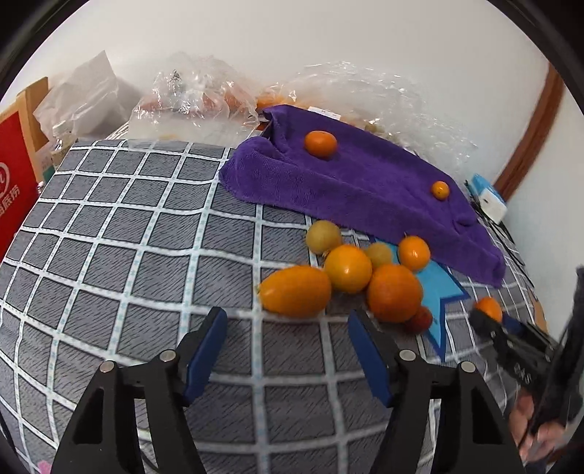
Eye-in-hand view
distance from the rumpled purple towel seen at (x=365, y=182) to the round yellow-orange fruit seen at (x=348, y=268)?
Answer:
16.0 cm.
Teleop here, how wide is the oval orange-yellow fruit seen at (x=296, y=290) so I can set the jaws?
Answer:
3.0 cm.
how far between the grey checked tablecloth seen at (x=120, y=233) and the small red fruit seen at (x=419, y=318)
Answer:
22.5 cm.
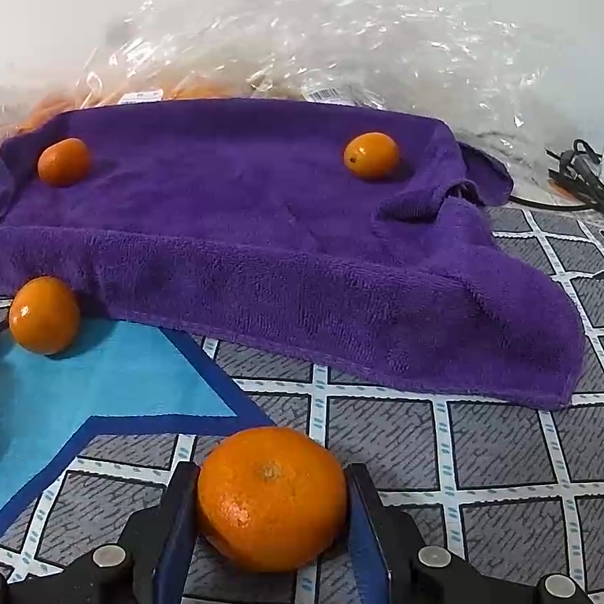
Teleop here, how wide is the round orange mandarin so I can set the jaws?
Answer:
3.7 cm.
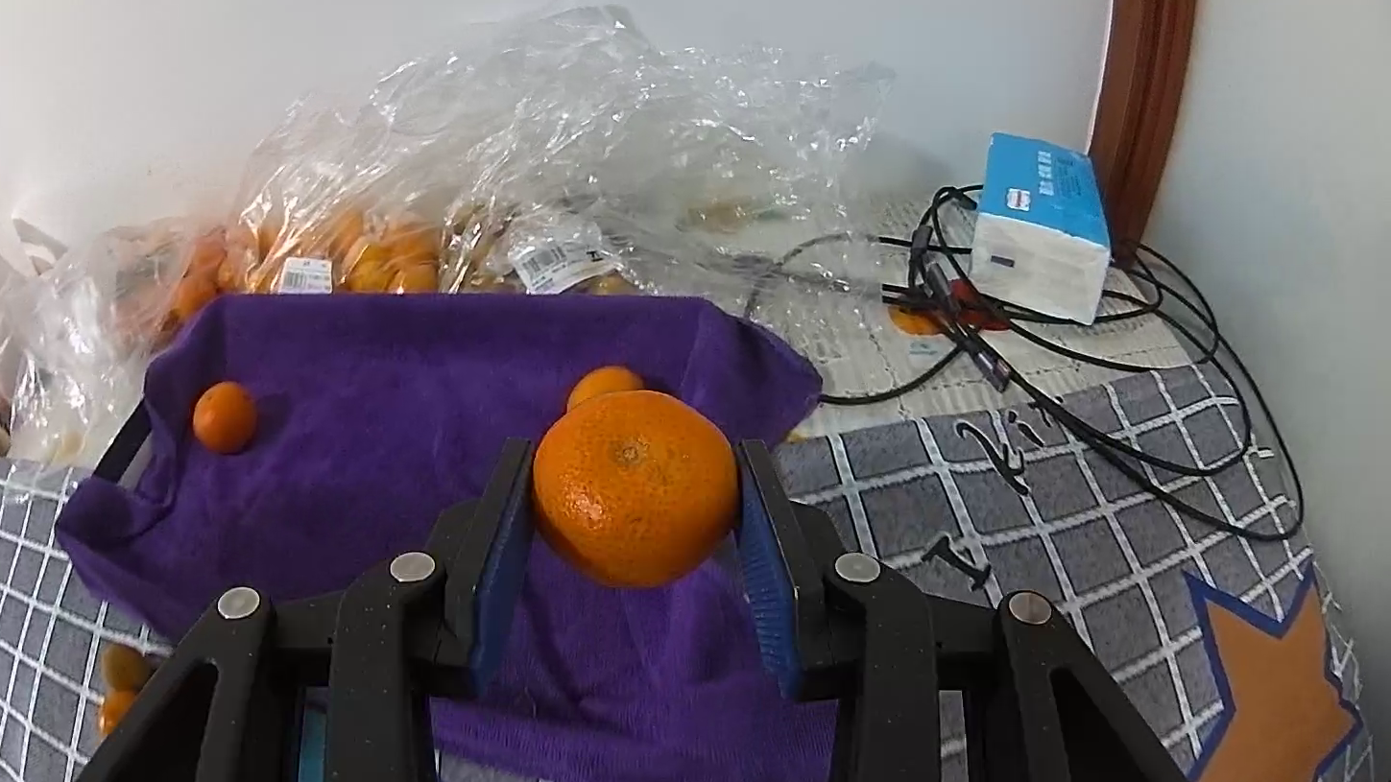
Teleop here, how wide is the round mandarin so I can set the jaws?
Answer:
3.8 cm.
